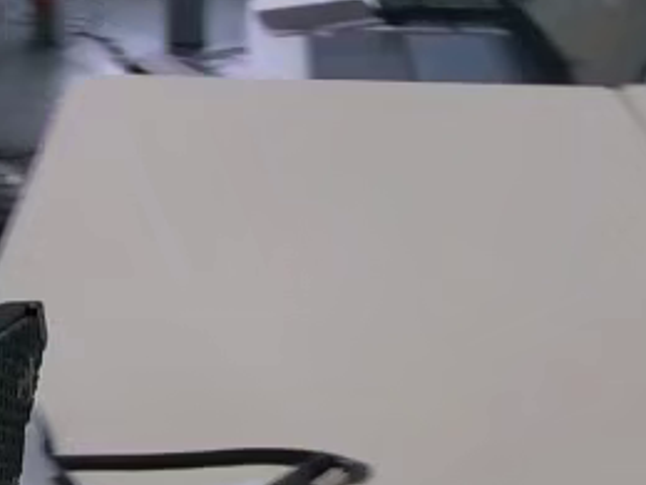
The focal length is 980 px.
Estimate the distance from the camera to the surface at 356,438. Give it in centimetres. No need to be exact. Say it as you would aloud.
thirty-eight centimetres
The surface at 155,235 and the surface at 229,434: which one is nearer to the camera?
the surface at 229,434
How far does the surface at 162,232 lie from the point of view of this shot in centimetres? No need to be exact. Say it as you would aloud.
forty-nine centimetres
